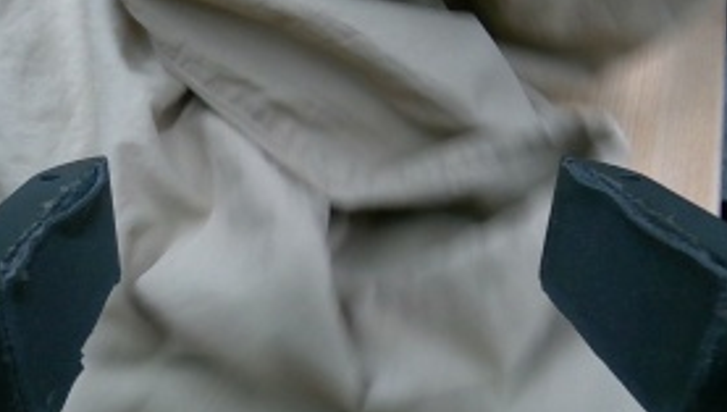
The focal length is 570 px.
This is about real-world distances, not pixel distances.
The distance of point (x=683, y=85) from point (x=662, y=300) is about 24.4 centimetres.
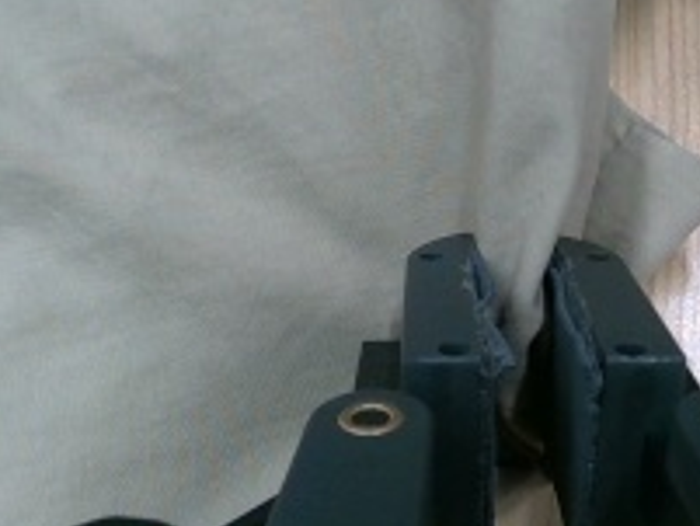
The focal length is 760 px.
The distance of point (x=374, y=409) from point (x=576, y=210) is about 4.5 centimetres.
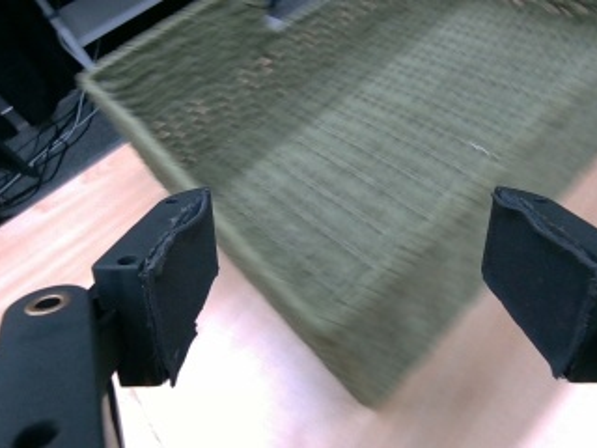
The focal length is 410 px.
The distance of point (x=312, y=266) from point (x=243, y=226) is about 7.1 centimetres.
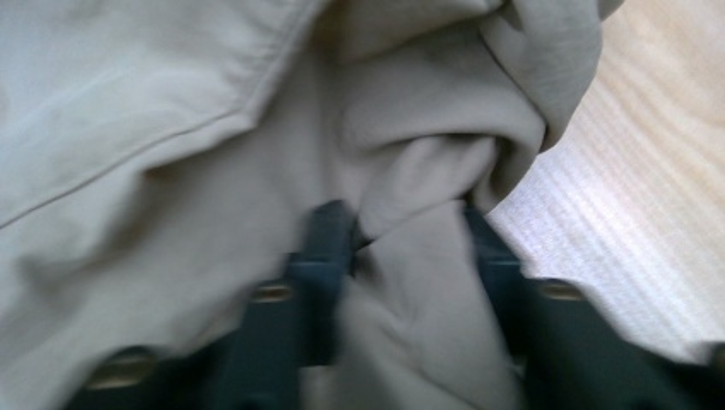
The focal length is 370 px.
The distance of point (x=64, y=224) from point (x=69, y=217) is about 0.2 centimetres.
